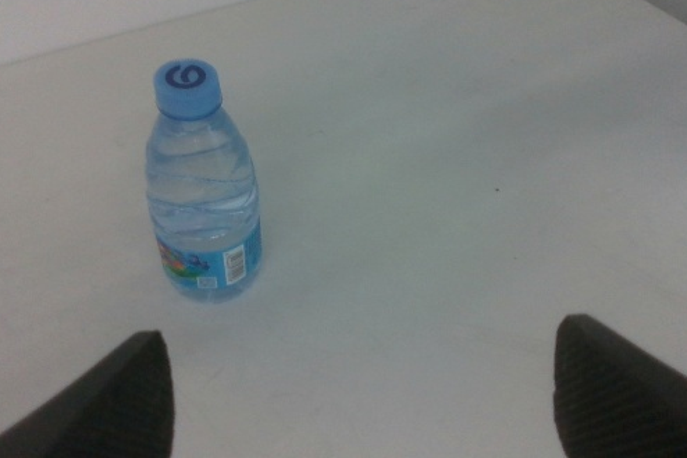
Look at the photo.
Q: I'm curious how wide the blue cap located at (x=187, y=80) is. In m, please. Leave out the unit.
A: 0.030
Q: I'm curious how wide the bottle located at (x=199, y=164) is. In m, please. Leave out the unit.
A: 0.061
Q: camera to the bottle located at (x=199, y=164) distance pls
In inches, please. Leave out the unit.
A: 13.4
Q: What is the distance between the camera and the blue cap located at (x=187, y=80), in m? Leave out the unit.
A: 0.317
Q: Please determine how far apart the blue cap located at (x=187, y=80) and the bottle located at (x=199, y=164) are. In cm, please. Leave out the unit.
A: 4.7
